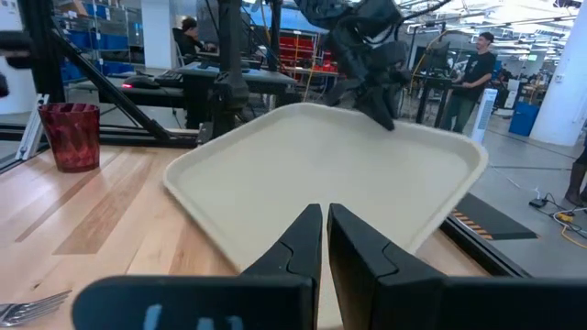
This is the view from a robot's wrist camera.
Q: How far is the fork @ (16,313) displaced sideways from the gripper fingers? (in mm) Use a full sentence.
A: Taken left-right from the claw, the fork @ (16,313) is located 255 mm to the left.
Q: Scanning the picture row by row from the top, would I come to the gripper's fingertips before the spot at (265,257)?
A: Yes.
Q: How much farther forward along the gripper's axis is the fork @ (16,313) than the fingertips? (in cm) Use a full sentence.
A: The approach-axis offset between the TCP and the fork @ (16,313) is 10.1 cm.
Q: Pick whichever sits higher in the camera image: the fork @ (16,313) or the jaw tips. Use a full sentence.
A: In the camera image, the jaw tips appear higher than the fork @ (16,313).
